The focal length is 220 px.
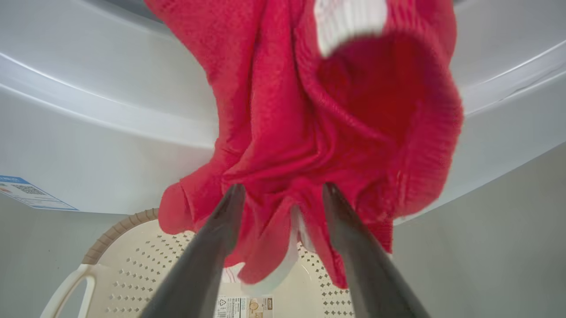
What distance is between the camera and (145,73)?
0.458 feet

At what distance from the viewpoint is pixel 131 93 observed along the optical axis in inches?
5.97

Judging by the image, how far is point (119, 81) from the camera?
14.3 centimetres

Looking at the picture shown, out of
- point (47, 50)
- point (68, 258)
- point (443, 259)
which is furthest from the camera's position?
point (443, 259)

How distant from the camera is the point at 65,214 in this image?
1.102 ft

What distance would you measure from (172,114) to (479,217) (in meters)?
0.669

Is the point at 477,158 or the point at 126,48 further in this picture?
the point at 477,158

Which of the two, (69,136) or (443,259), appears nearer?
(69,136)

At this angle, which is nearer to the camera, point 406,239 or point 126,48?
point 126,48

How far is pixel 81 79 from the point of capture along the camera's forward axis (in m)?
0.140

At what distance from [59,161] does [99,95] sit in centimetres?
11.0

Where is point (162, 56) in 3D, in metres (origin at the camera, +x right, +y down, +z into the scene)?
(-0.073, -0.062, 0.131)

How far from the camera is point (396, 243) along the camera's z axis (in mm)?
418

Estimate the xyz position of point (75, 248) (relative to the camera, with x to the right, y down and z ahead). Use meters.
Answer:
(-0.311, 0.140, 0.314)

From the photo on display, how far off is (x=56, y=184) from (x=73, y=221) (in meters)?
0.125

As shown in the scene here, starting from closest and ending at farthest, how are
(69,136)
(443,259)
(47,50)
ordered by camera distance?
(47,50) → (69,136) → (443,259)

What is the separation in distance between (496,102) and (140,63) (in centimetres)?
23.3

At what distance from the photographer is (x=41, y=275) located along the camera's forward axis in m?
0.288

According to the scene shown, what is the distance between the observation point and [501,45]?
119mm

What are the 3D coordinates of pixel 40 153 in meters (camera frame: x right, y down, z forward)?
(-0.221, -0.004, 0.188)

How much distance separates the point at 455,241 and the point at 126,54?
0.616 m

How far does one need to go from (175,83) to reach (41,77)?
88 millimetres

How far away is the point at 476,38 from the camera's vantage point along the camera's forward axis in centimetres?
11.9
